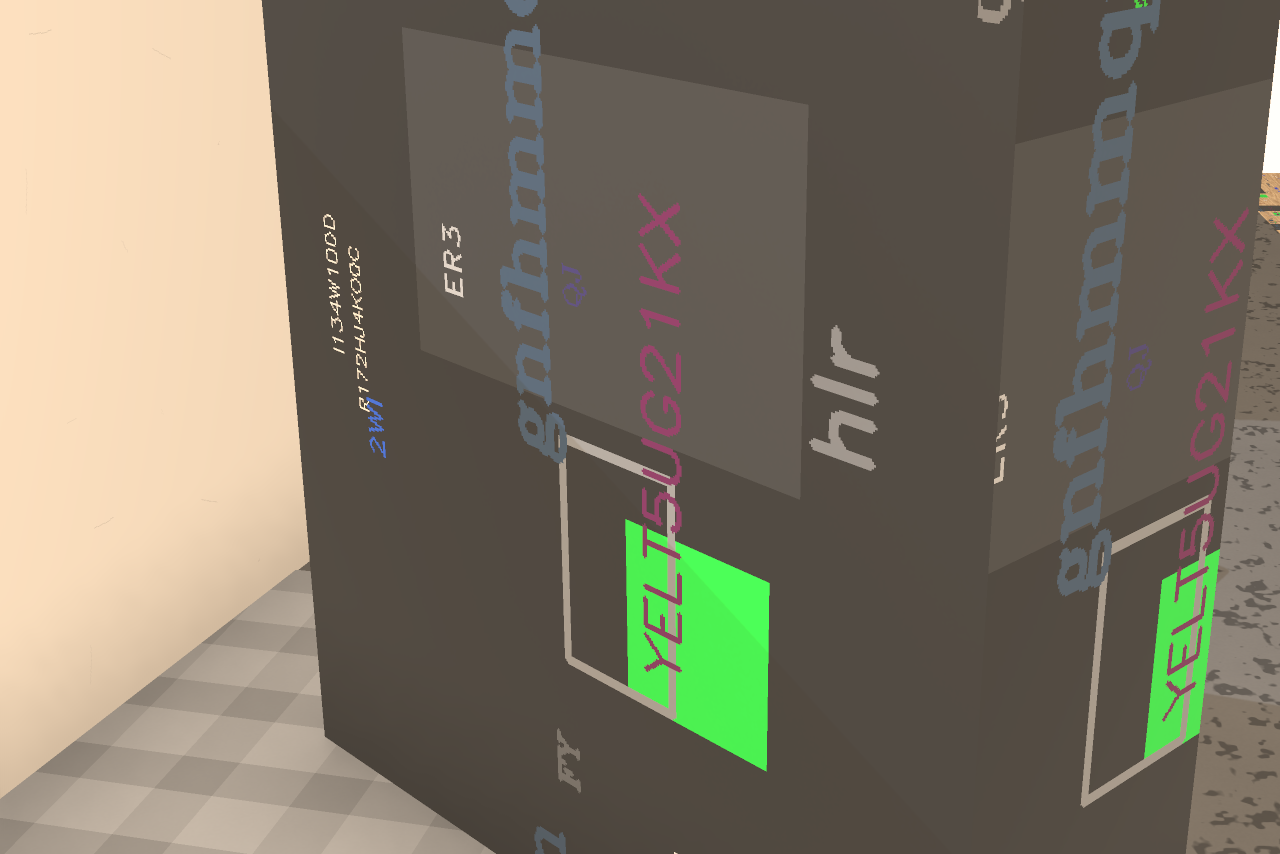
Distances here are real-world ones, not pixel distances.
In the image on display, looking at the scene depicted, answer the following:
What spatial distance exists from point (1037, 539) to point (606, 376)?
0.259 feet

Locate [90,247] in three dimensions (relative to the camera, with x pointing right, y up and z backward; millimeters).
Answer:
(-117, 38, -392)

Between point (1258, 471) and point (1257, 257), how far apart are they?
0.235 metres

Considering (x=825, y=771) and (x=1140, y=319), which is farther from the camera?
(x=825, y=771)

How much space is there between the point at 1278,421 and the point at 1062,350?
0.365m

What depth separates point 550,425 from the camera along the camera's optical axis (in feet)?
1.032

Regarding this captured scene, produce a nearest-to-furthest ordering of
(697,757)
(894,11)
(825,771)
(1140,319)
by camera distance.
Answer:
1. (894,11)
2. (1140,319)
3. (825,771)
4. (697,757)

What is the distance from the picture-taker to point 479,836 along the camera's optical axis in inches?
14.48

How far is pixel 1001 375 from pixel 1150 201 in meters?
0.036

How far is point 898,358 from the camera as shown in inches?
9.87

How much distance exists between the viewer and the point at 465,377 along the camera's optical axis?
0.330 meters

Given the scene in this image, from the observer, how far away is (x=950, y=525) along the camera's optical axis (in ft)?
0.825

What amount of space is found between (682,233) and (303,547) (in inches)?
9.54

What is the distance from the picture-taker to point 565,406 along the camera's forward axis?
0.310m

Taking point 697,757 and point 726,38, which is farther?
point 697,757

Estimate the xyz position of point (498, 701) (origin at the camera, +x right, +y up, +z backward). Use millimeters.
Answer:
(-27, -52, -350)

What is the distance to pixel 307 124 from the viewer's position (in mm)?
348

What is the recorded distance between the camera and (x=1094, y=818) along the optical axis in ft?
0.943

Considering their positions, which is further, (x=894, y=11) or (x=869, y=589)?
(x=869, y=589)

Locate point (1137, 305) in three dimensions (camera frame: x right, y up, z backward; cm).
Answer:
(6.9, 1.7, -25.6)

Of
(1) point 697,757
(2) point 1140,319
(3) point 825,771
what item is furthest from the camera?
(1) point 697,757

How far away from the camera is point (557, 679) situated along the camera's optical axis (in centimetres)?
33.3

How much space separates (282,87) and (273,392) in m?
0.131
